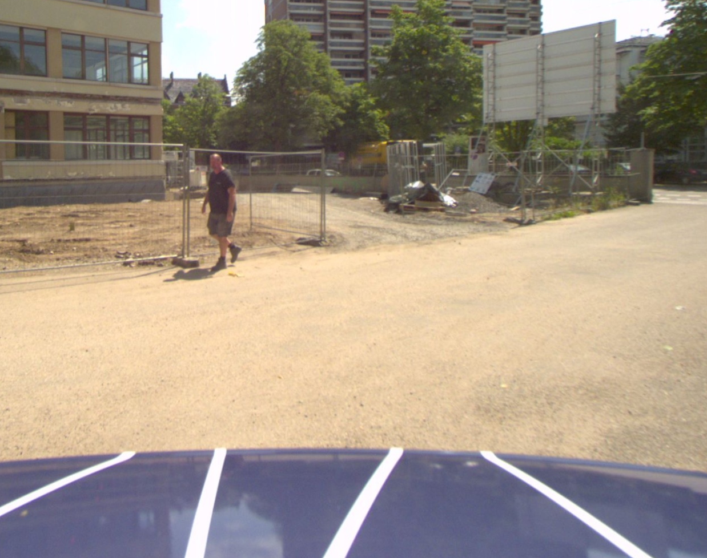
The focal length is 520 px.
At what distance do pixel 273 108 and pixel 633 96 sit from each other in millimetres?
26405

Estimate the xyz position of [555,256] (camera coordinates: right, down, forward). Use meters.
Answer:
(3.47, -0.50, 10.68)

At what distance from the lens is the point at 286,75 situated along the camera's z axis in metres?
37.3

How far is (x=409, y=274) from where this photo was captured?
878 centimetres

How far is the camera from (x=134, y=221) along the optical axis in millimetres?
15883

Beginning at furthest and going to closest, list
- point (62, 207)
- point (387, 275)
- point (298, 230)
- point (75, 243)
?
point (62, 207) > point (298, 230) > point (75, 243) > point (387, 275)

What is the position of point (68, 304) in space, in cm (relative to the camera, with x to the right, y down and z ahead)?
(-361, 39, 613)

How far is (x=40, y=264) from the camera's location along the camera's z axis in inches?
333

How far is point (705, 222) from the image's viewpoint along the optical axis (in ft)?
52.6

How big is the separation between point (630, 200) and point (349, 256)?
14296 millimetres

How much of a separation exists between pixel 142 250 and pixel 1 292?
12.6 feet

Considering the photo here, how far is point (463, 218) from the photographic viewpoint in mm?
16246

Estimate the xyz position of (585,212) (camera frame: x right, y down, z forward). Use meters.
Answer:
(6.86, -2.23, 18.32)

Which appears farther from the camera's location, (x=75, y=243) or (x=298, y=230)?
(x=298, y=230)

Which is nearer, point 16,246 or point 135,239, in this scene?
point 16,246

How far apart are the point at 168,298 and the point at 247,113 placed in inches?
1343

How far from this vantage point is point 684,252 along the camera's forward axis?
11333 mm

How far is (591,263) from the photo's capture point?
33.0ft

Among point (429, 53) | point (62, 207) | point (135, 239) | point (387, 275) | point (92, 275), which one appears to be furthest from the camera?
point (429, 53)

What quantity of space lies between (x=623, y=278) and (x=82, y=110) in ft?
79.8

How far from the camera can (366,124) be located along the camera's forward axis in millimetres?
53397

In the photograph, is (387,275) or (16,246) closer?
(387,275)

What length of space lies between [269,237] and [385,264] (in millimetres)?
4179
